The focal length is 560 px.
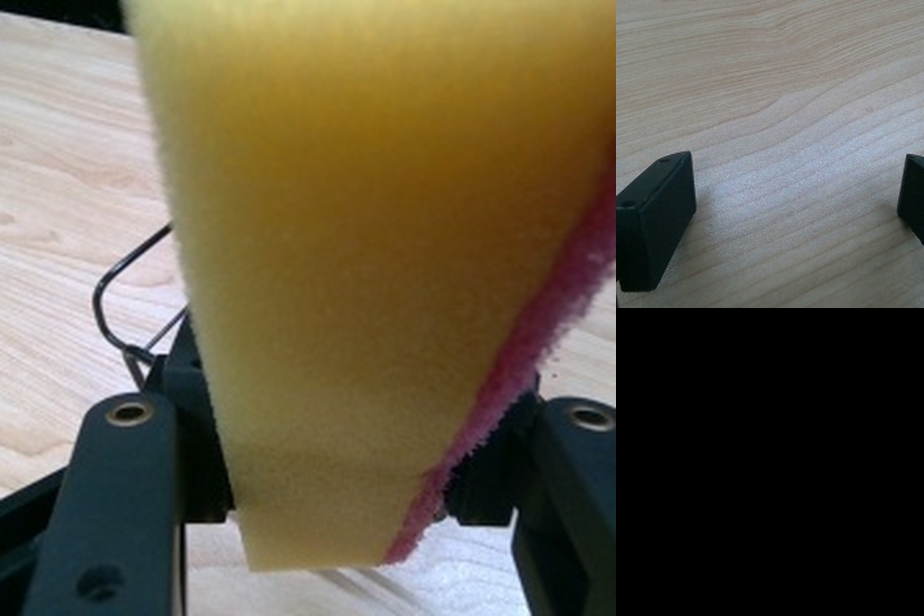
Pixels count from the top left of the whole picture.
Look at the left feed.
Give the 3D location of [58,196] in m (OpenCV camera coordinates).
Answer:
(-0.155, -0.069, 0.337)

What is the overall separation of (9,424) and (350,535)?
0.668ft

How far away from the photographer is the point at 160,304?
0.274m

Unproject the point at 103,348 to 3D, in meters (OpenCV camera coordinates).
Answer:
(-0.096, 0.019, 0.257)

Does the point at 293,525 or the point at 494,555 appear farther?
the point at 494,555

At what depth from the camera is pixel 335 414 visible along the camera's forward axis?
5.6cm

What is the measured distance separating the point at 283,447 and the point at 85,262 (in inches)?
10.43

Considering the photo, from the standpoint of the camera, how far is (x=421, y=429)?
0.189 ft

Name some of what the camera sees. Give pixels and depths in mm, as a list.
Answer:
- yellow sponge (381, 257): 41 mm

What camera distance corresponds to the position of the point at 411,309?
0.045 meters

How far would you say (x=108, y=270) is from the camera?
0.285 m

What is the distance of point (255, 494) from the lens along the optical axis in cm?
7.0

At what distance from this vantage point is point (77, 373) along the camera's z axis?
248 millimetres

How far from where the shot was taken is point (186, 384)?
7.7cm

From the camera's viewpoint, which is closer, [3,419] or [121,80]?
[3,419]

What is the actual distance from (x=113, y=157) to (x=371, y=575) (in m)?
0.297

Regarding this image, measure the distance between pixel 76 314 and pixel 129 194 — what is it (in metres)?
0.098

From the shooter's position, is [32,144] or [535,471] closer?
[535,471]
